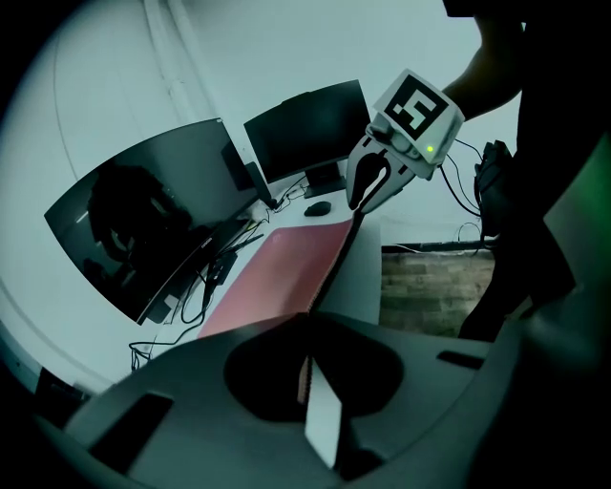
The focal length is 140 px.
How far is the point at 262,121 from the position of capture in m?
0.52

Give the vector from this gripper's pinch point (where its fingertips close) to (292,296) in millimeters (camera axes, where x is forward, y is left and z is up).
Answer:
(175, 38, -53)

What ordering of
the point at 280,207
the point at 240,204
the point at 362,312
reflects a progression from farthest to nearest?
the point at 280,207, the point at 240,204, the point at 362,312

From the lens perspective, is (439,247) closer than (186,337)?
No

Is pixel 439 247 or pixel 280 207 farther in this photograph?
pixel 439 247

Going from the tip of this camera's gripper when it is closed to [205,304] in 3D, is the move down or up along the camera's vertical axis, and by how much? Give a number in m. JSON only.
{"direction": "down", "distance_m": 0.117}

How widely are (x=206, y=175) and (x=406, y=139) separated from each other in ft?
1.72

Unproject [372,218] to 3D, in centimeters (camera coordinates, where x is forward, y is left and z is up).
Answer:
(39.2, -19.0, 7.7)

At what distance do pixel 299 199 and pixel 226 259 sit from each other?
0.44m

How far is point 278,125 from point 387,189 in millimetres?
617

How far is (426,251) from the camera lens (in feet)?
3.30

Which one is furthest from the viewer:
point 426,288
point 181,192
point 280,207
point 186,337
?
point 426,288

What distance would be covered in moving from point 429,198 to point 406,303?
724 millimetres

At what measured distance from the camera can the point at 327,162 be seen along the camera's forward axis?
1.931 ft

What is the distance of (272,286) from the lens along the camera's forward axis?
32.5 cm

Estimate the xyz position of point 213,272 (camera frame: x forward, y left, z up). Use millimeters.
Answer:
(408, 300, -89)

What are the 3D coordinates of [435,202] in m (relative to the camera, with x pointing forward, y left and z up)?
(0.767, -0.875, 0.286)

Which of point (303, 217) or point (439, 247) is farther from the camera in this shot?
point (439, 247)

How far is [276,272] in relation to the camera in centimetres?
35.5

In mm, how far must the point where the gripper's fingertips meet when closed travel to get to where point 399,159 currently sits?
201

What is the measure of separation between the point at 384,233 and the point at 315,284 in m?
0.98

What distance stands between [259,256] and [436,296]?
3.691 ft

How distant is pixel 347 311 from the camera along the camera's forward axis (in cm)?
21.8

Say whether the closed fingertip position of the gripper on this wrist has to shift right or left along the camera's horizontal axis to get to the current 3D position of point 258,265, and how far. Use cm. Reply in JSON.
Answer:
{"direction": "left", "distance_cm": 15.0}

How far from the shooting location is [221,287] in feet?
1.26

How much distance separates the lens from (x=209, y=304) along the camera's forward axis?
346mm

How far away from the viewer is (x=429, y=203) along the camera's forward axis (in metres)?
0.79
